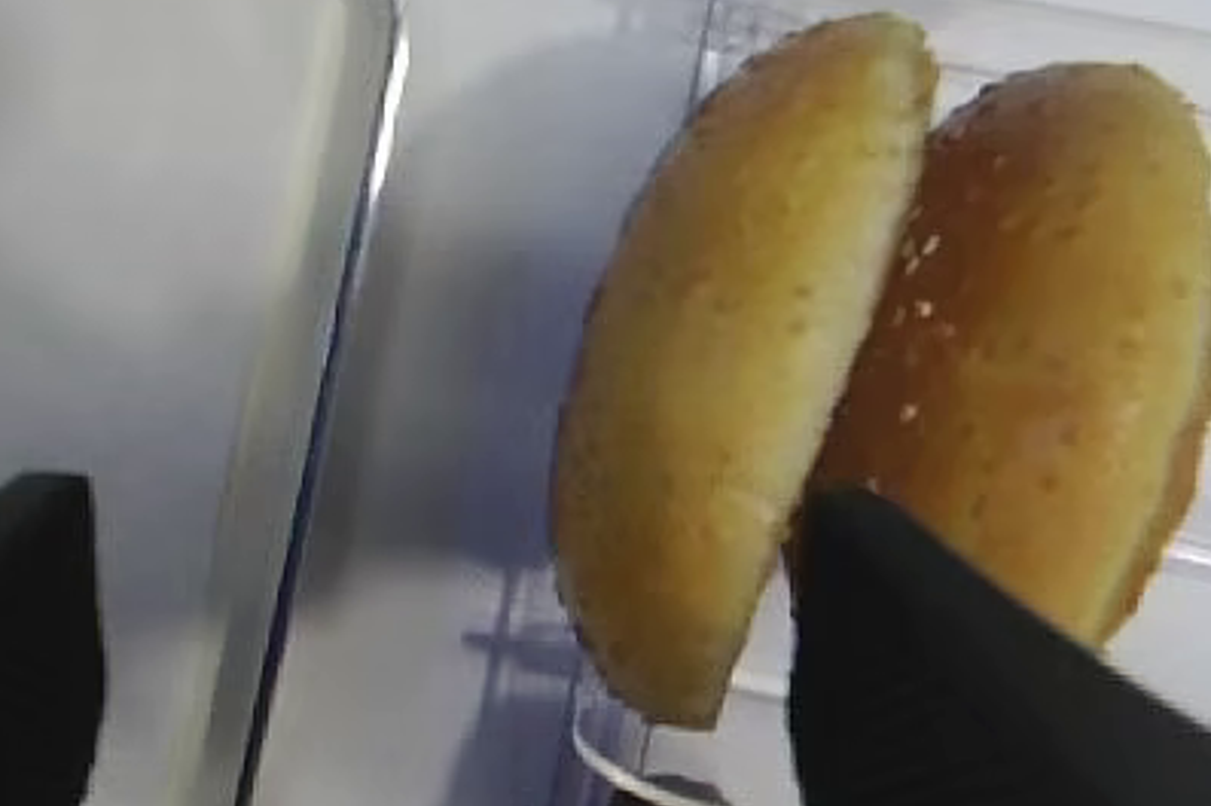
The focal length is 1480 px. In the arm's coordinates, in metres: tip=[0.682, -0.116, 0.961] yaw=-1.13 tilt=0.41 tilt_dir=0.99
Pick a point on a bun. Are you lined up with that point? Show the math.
Bun: at (736, 297)
Where the gripper would land: (560, 454)
Offset right in the image ~ 0.020 m
Offset up in the image ~ 0.019 m
Image right, in the arm's axes = (cos(yaw), sin(yaw)) = (cos(-1.13), sin(-1.13)) = (0.427, -0.904)
Image up, in the arm's axes = (-sin(yaw), cos(yaw)) = (0.904, 0.427)
Move = offset right * image right + offset up * image up = 0.020 * (0.427, -0.904) + 0.019 * (0.904, 0.427) = (0.026, -0.010) m
Target = tip + move = (0.682, -0.116) + (0.026, -0.010) = (0.708, -0.126) m
Length of the move = sqrt(0.026**2 + (-0.010)**2) = 0.028 m
Lined up (within 0.02 m)? 0.028 >= 0.02, so no
